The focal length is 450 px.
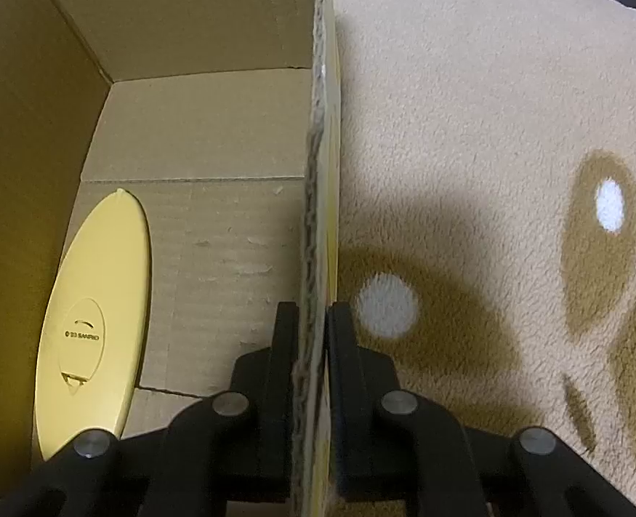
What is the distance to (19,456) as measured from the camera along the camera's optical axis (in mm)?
160

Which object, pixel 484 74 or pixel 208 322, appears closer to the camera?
pixel 208 322

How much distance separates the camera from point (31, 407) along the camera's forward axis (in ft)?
0.575

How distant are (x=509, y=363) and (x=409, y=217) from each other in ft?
0.254

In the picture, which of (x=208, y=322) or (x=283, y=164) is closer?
(x=208, y=322)

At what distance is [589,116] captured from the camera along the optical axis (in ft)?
0.678

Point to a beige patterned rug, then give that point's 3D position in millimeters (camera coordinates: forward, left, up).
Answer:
(567, 126), at (206, -134, 67)

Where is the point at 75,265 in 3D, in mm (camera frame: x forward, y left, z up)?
(196, 118, -6)

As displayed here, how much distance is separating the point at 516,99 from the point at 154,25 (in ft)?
0.642

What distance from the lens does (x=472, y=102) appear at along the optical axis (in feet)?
0.712

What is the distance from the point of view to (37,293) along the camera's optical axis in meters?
0.185

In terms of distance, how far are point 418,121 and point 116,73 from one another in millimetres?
175

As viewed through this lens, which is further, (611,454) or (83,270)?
(83,270)

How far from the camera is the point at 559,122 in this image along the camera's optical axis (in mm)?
207

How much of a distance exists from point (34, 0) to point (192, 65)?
9.7 centimetres

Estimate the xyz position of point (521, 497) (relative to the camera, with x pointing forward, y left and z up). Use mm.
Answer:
(62, -34, -41)

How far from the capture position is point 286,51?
0.696 ft

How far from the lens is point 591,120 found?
0.206 metres
